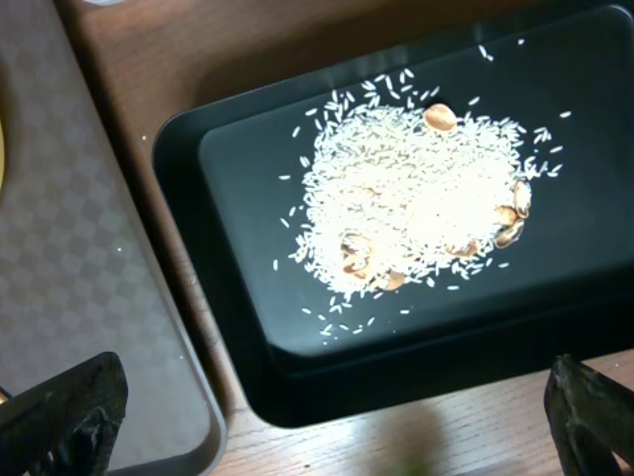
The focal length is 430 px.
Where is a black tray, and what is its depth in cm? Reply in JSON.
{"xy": [617, 283], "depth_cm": 26.1}
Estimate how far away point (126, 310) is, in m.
0.274
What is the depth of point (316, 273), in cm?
26.3
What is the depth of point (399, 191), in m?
0.246
